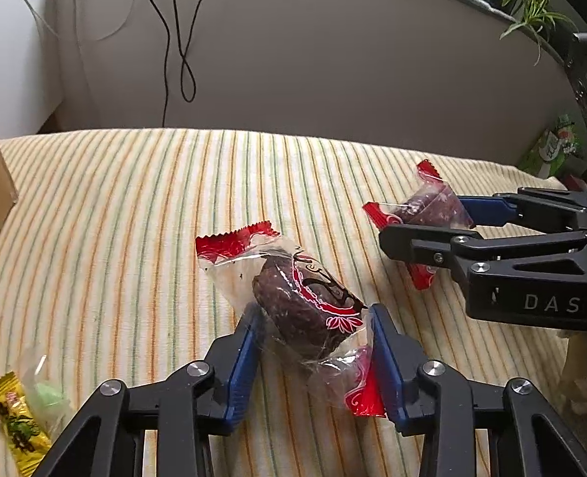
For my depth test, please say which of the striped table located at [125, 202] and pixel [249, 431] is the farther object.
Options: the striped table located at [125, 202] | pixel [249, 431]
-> the striped table located at [125, 202]
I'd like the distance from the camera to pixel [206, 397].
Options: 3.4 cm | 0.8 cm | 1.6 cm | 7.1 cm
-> 7.1 cm
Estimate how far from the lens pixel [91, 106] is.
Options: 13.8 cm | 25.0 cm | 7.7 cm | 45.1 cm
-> 45.1 cm
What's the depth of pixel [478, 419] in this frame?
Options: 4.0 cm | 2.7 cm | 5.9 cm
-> 5.9 cm
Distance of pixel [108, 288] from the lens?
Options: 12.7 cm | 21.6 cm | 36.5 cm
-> 12.7 cm
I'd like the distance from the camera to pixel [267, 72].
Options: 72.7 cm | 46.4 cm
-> 46.4 cm
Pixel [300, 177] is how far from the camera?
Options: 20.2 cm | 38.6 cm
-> 20.2 cm
